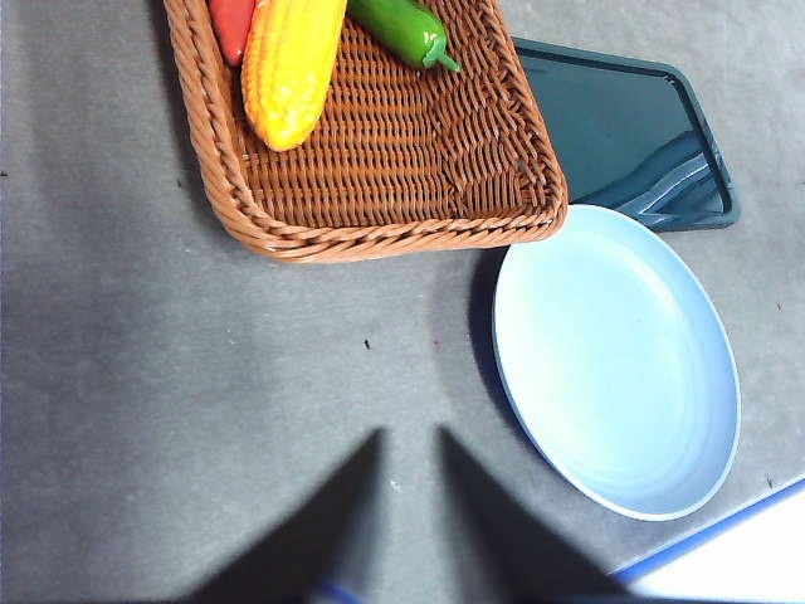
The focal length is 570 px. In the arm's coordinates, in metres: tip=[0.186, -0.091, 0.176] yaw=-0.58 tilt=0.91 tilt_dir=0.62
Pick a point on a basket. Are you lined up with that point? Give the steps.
Basket: pixel (418, 160)
Going straight down, the gripper lands at: (261, 520)
Error right in the image: about 0.070 m
Error up in the image: about 0.213 m
Image right, in the arm's axes = (cos(yaw), sin(yaw)) = (cos(-0.58), sin(-0.58)) = (0.836, -0.548)
Image up, in the arm's axes = (-sin(yaw), cos(yaw)) = (0.548, 0.836)
Move = error right * image right + error up * image up = 0.070 * (0.836, -0.548) + 0.213 * (0.548, 0.836) = (0.175, 0.140) m
Target = tip + move = (0.186, -0.091) + (0.175, 0.140) = (0.361, 0.049) m
Length of the move = sqrt(0.175^2 + 0.140^2) = 0.224 m
Lined up (within 0.02 m)? 0.224 >= 0.02, so no
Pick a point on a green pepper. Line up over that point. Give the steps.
Green pepper: pixel (404, 25)
Going straight down, the gripper lands at: (261, 520)
Error right in the image: about 0.044 m
Error up in the image: about 0.276 m
Image right, in the arm's axes = (cos(yaw), sin(yaw)) = (cos(-0.58), sin(-0.58)) = (0.836, -0.548)
Image up, in the arm's axes = (-sin(yaw), cos(yaw)) = (0.548, 0.836)
Move = error right * image right + error up * image up = 0.044 * (0.836, -0.548) + 0.276 * (0.548, 0.836) = (0.188, 0.207) m
Target = tip + move = (0.186, -0.091) + (0.188, 0.207) = (0.374, 0.116) m
Length of the move = sqrt(0.188^2 + 0.207^2) = 0.280 m
Already lined up (within 0.02 m)? 0.280 >= 0.02, so no
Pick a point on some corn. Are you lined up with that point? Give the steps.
Corn: pixel (294, 34)
Going straight down, the gripper lands at: (261, 520)
Error right in the image: about -0.022 m (as if seen from straight overhead; perspective puts the point's pixel right of the landing spot)
Error up in the image: about 0.218 m
Image right, in the arm's axes = (cos(yaw), sin(yaw)) = (cos(-0.58), sin(-0.58)) = (0.836, -0.548)
Image up, in the arm's axes = (-sin(yaw), cos(yaw)) = (0.548, 0.836)
Move = error right * image right + error up * image up = -0.022 * (0.836, -0.548) + 0.218 * (0.548, 0.836) = (0.101, 0.194) m
Target = tip + move = (0.186, -0.091) + (0.101, 0.194) = (0.287, 0.103) m
Length of the move = sqrt(0.101^2 + 0.194^2) = 0.219 m
Lined up (within 0.02 m)? 0.219 >= 0.02, so no
